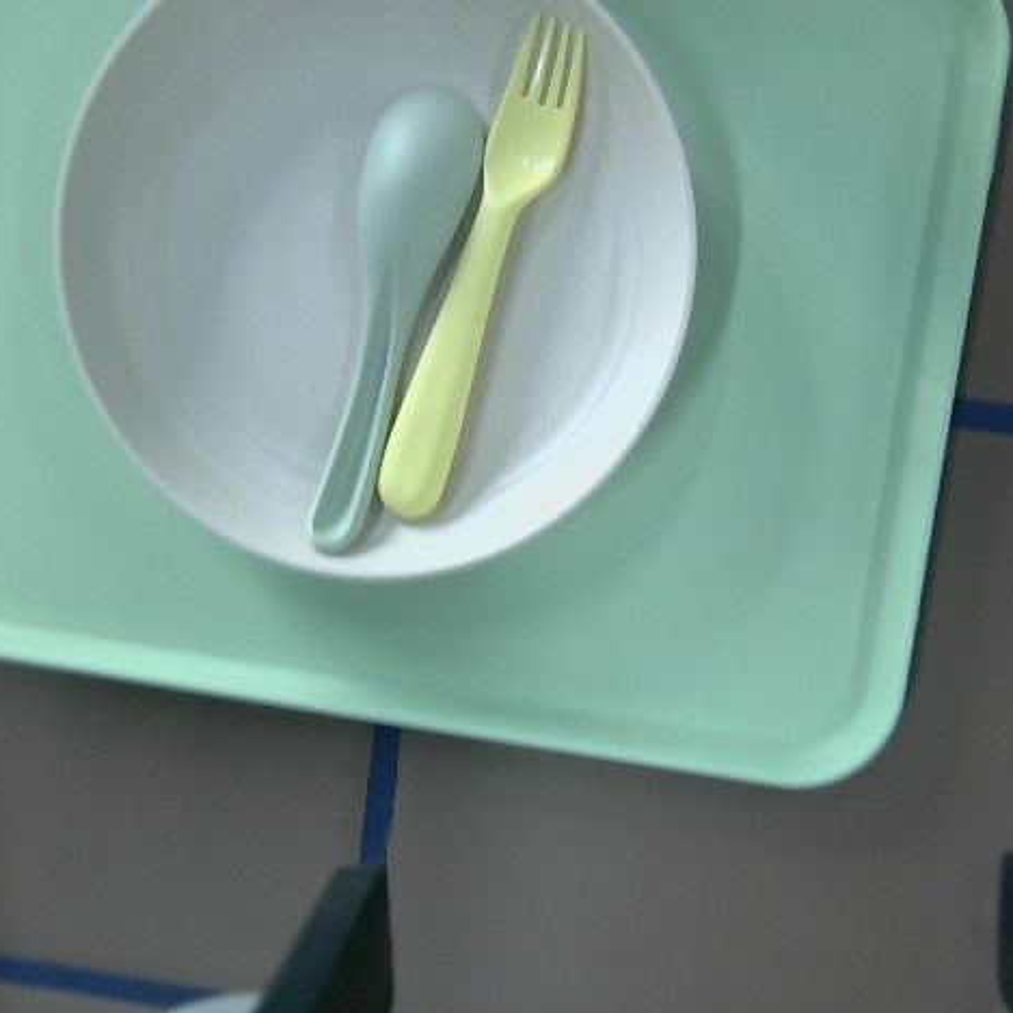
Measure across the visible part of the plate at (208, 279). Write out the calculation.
True span ≈ 19.4 cm
Edge pixels: (61, 289), (692, 289)
Span in the image = 692 - 61 = 631 px
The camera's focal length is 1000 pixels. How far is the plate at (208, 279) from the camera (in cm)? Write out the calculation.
Depth = focal length * true span / span in the image = 1000 * 19.4 / 631 = 30.7 cm
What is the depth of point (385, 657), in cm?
34.1
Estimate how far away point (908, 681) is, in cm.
33.2
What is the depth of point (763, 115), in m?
0.32
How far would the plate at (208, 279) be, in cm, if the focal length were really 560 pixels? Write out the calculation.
Depth = focal length * true span / span in the image = 560 * 19.4 / 631 = 17.2 cm
